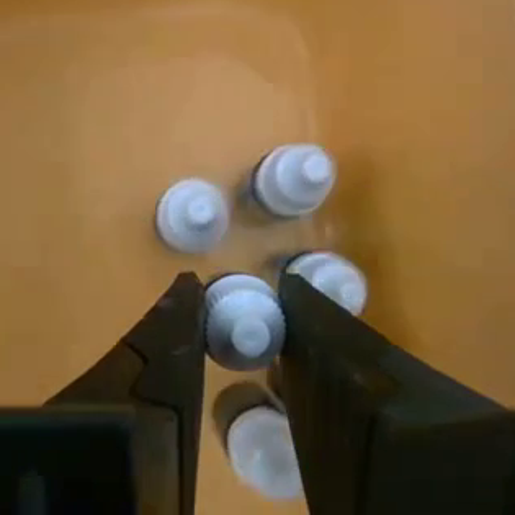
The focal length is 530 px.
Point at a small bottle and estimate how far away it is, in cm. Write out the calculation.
Pixel: (244, 319)
Opposite edges: (245, 275), (245, 370)
Apparent size = 370 - 275 = 95 px
True size: about 1.8 cm
Distance from the camera = focal length * true size / apparent size = 530 * 1.8 / 95 = 10.0 cm
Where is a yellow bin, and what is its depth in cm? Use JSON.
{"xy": [48, 67], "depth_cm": 15.6}
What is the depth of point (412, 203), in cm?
12.6
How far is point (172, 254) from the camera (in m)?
0.154
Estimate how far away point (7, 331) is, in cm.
14.9
